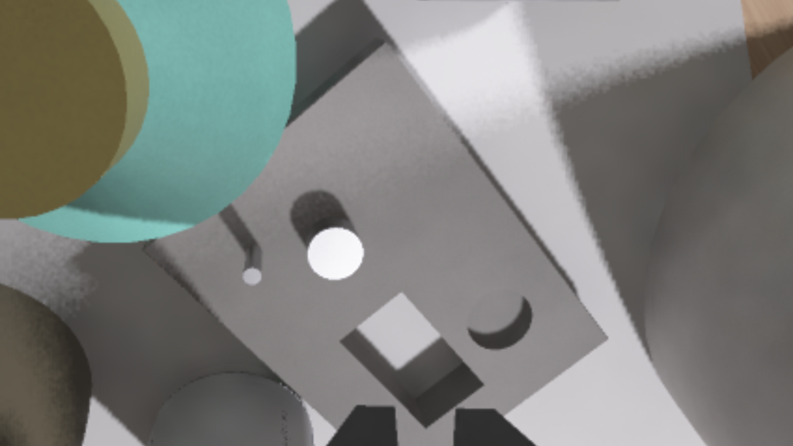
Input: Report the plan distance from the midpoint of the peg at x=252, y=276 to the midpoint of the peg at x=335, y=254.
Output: 1.1 inches
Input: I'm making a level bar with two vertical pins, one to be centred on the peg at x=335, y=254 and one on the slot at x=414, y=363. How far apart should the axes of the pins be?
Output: 2.4 inches
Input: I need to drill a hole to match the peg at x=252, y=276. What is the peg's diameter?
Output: 0.2 inches
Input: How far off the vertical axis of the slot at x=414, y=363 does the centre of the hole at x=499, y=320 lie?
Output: 1.4 inches
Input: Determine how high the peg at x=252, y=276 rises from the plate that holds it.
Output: 0.8 inches
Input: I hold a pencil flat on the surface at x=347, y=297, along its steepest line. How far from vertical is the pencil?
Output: 90°
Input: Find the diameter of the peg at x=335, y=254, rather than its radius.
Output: 0.7 inches
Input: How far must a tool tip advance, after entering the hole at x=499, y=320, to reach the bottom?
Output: 0.2 inches
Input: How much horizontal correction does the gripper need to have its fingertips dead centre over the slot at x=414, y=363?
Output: 2.3 inches
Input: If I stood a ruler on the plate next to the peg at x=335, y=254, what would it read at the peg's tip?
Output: 0.5 inches
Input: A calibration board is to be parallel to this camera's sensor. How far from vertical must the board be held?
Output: 69°
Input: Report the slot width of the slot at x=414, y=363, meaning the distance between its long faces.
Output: 1.2 inches
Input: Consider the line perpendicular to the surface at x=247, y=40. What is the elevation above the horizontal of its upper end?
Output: 36°
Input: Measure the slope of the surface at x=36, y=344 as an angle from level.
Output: 84°
